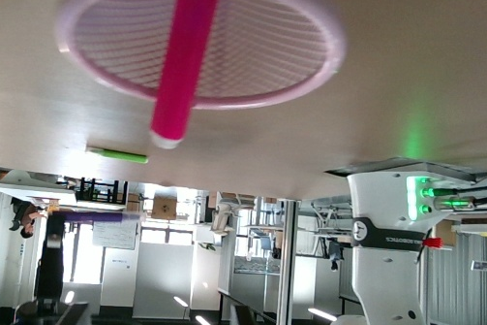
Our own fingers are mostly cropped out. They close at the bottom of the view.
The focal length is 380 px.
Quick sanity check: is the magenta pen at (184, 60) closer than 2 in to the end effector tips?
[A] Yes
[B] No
B
